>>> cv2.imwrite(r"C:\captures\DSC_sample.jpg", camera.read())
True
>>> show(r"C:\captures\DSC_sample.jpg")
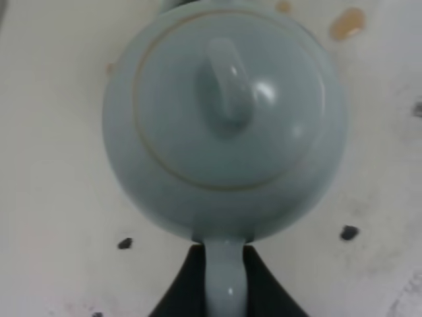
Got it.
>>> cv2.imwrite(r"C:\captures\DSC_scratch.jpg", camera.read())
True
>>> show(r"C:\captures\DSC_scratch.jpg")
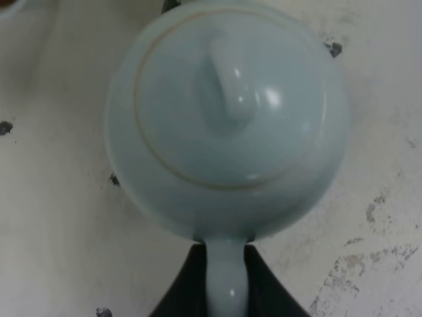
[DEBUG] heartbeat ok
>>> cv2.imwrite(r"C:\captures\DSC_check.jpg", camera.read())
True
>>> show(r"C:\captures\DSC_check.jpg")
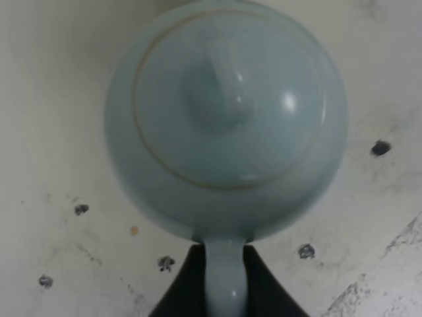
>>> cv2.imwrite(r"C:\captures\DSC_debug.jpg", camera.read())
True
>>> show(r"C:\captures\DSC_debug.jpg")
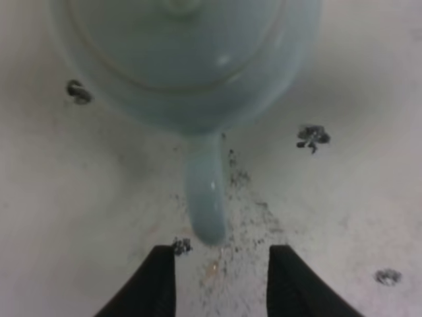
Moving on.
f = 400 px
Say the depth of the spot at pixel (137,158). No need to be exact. 17 cm
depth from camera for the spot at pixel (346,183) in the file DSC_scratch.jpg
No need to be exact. 18 cm
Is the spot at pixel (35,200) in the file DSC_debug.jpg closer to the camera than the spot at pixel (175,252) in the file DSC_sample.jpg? Yes
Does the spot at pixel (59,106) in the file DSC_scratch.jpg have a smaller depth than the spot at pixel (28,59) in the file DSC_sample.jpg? Yes
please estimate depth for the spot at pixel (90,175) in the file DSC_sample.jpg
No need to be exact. 33 cm
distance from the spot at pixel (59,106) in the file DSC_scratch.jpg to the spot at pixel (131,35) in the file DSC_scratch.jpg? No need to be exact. 5 cm
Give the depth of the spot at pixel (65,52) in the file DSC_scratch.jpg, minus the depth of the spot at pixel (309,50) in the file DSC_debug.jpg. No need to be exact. 3 cm
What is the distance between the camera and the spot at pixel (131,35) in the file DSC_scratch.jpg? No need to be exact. 18 cm
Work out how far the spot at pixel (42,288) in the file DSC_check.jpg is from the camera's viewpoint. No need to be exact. 31 cm
